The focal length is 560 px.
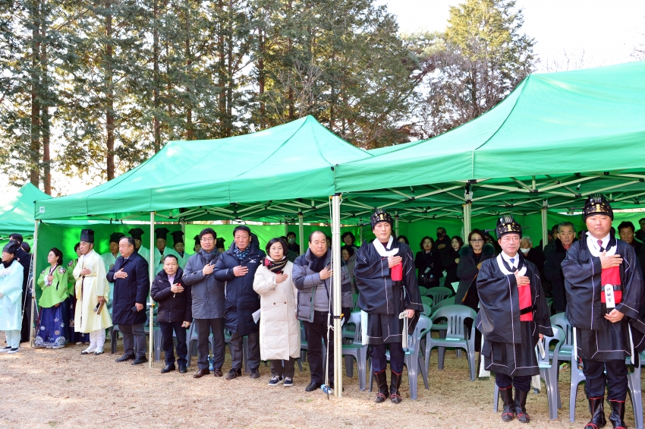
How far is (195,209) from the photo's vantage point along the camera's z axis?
345 inches

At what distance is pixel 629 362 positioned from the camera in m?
4.02

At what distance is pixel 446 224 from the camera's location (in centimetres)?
1392

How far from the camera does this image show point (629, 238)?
6.94 m

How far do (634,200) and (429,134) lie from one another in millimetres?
13602

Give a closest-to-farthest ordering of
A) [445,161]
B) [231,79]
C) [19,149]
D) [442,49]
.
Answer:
[445,161], [19,149], [231,79], [442,49]

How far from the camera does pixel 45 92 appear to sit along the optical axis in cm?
1557

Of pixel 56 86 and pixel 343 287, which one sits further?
pixel 56 86

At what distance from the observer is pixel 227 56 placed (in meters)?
19.1

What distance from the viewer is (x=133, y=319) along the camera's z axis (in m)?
7.12

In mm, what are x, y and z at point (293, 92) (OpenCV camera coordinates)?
(-992, -4149, 19094)

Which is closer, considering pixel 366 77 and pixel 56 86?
pixel 56 86

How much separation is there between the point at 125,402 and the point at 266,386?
1332 millimetres

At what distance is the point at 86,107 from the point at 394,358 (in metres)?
15.3

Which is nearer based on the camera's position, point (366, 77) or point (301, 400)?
point (301, 400)

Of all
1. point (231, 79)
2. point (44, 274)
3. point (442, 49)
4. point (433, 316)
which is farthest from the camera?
point (442, 49)

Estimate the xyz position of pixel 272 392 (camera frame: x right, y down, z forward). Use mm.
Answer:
(-479, 1712, 5422)

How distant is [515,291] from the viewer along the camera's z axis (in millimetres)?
4188

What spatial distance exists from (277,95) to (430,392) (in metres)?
14.0

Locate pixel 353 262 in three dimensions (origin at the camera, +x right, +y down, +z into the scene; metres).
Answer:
(0.44, 0.69, 8.12)

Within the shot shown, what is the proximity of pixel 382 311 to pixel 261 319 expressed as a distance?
1.36 meters

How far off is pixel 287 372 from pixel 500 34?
19.8 m

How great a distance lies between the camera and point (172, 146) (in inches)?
341
